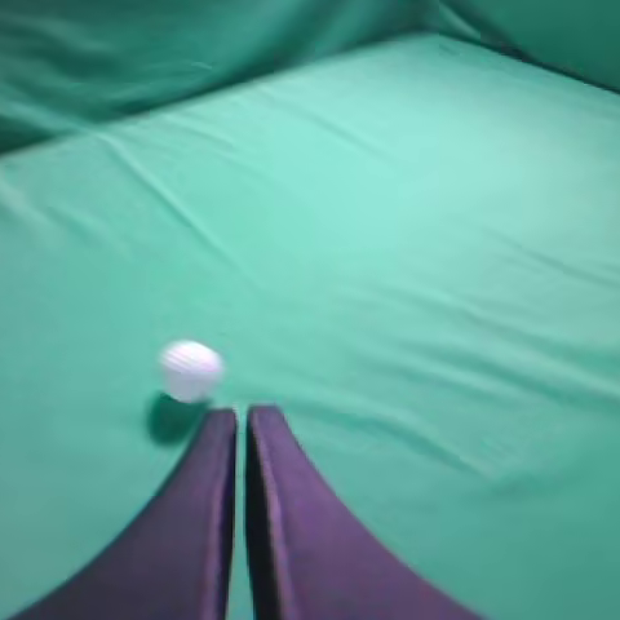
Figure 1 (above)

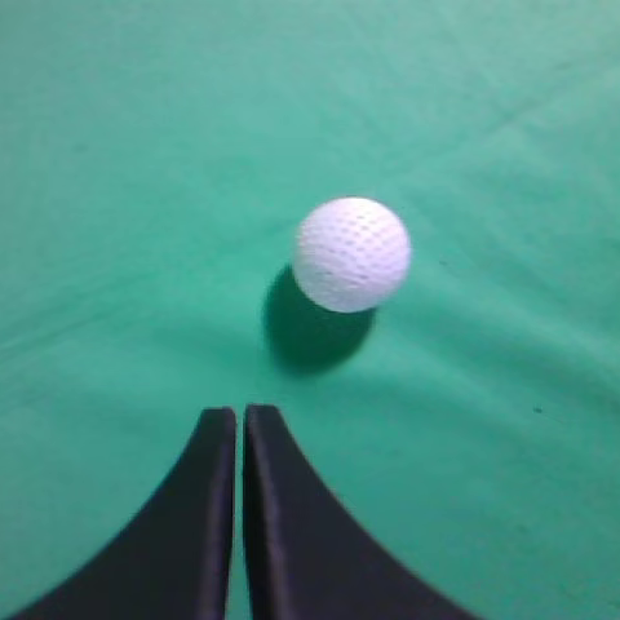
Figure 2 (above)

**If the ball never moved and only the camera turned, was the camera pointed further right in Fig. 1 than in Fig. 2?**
yes

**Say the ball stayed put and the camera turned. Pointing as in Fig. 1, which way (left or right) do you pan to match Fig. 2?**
left

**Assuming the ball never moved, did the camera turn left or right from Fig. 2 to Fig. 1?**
right

